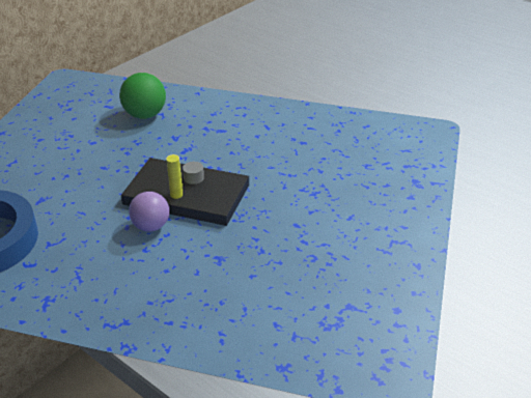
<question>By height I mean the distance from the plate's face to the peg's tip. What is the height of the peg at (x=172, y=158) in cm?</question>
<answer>approximately 4.6 cm</answer>
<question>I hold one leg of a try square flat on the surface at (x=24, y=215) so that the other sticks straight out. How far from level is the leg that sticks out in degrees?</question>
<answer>approximately 90°</answer>
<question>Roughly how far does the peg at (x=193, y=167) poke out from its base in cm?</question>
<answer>approximately 1.4 cm</answer>
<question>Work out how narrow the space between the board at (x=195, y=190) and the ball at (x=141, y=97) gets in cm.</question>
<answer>approximately 8.4 cm</answer>
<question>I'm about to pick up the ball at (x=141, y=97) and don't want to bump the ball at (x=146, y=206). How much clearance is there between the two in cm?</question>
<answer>approximately 16.9 cm</answer>
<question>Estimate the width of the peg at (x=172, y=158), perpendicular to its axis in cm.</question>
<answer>approximately 1.3 cm</answer>
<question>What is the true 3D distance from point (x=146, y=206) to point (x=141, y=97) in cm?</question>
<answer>approximately 20.4 cm</answer>
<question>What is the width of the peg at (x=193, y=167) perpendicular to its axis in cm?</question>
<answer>approximately 2.2 cm</answer>
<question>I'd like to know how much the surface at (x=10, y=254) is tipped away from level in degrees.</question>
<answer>approximately 90°</answer>
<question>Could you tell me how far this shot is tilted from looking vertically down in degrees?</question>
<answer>approximately 52°</answer>
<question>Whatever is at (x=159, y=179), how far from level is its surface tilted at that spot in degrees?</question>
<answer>approximately 0°</answer>
